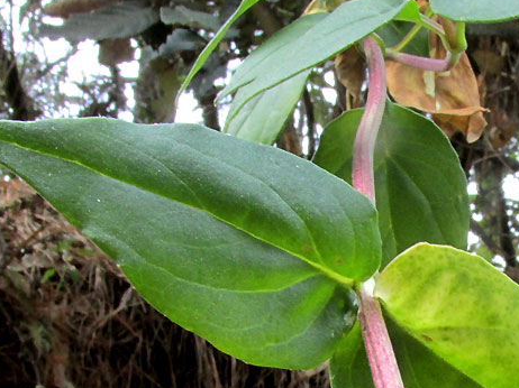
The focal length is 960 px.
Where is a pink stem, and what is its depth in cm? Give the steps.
Pixel: (370, 121)
Edges: (364, 195), (376, 43)
Apparent size = √((376 − 364)² + (195 − 43)²) = 152 px
Actual size ≈ 4.0 cm
Distance from the camera = focal length × actual size / apparent size = 960 × 4.0 / 152 = 25.3 cm
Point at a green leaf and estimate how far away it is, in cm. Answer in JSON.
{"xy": [207, 225], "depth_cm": 20.0}
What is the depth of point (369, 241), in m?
0.211
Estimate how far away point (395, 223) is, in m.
0.286
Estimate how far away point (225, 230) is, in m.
0.203
